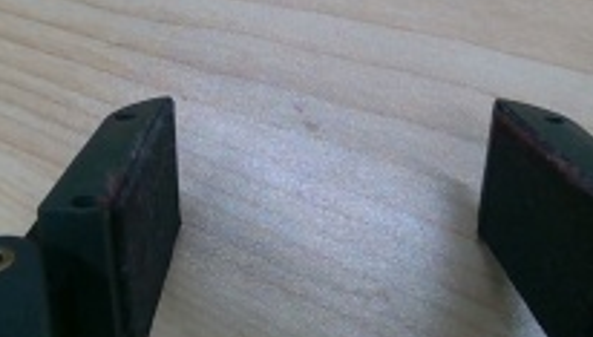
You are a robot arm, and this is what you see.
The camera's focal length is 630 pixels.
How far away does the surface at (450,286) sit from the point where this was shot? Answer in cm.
10.6 centimeters
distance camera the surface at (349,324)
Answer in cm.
10.3 centimeters
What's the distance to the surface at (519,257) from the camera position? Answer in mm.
86 millimeters
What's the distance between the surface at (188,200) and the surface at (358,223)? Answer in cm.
3.0 centimeters
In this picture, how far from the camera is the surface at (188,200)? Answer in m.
0.112 meters
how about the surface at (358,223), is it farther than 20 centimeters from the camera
no
